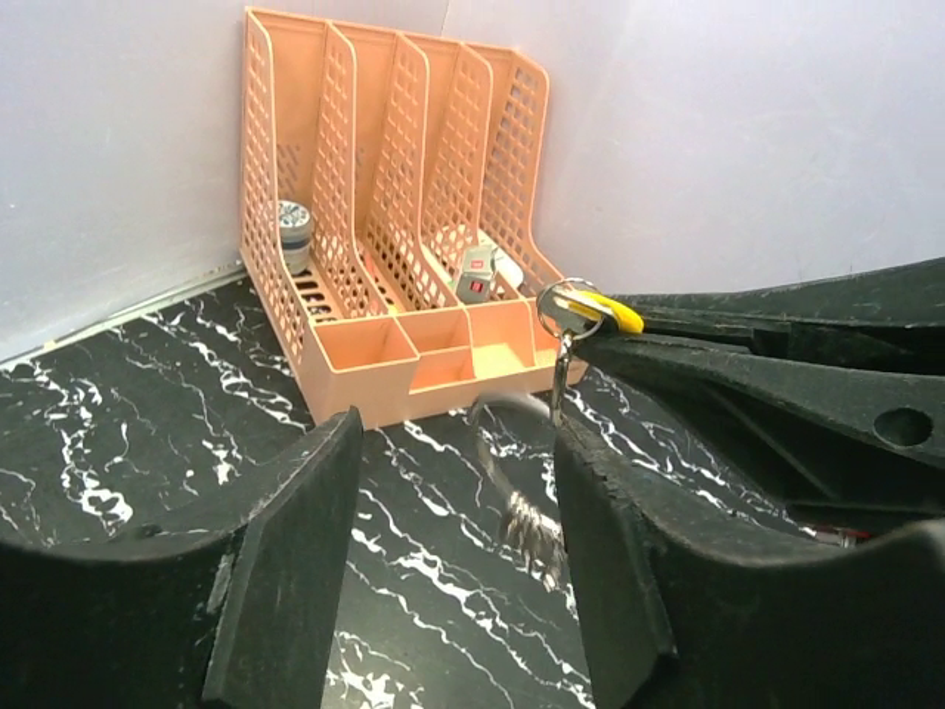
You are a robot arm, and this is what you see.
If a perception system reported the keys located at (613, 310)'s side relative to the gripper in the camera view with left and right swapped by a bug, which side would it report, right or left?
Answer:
Left.
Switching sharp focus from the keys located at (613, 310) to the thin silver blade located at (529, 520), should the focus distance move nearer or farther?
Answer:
Farther.
